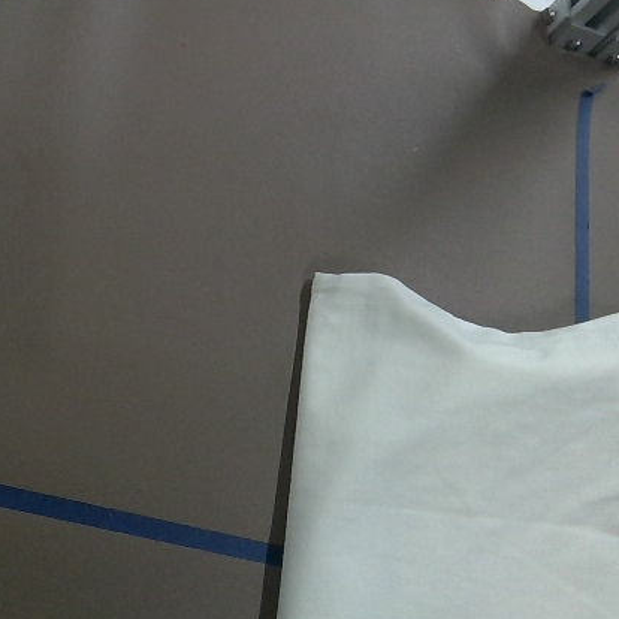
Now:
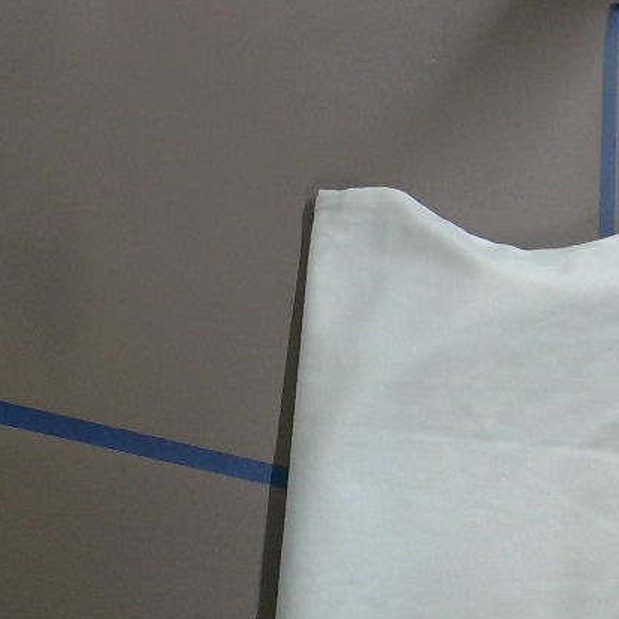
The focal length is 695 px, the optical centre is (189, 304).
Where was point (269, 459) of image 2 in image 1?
[265, 539]
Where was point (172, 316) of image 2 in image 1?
[173, 401]
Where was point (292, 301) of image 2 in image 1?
[285, 384]
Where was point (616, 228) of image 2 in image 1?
[591, 309]
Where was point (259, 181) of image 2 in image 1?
[253, 269]
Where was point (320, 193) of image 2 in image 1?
[317, 276]
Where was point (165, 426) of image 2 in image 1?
[166, 509]
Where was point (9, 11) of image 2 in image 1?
[19, 112]
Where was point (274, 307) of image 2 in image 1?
[269, 390]
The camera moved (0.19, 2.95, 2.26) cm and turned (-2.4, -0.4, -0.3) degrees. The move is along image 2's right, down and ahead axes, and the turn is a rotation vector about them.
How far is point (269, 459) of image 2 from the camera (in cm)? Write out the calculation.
In image 1: (265, 539)
Lens distortion: small
Without the rotation = (265, 539) rotated by (2.4, 0.4, 0.3) degrees = (268, 508)
Parallax in y = 508 - 459 = 49 px
Pixels from centre = 508 - 304 = 204 px
Depth = (focal length · move down - pixels from centre · move ahead) / parallax = (695 · 2.95 - 204 · 2.26) / 49 = (2050.25 - 461.04) / 49 = 1589.21 / 49 = 32.4 cm
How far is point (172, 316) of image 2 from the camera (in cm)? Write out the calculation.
In image 1: (173, 401)
Lens distortion: small
Without the rotation = (173, 401) rotated by (2.4, 0.4, 0.3) degrees = (177, 371)
Parallax in y = 371 - 316 = 55 px
Pixels from centre = 371 - 304 = 67 px
Depth = (focal length · move down - pixels from centre · move ahead) / parallax = (695 · 2.95 - 67 · 2.26) / 55 = (2050.25 - 151.42) / 55 = 1898.83 / 55 = 34.5 cm
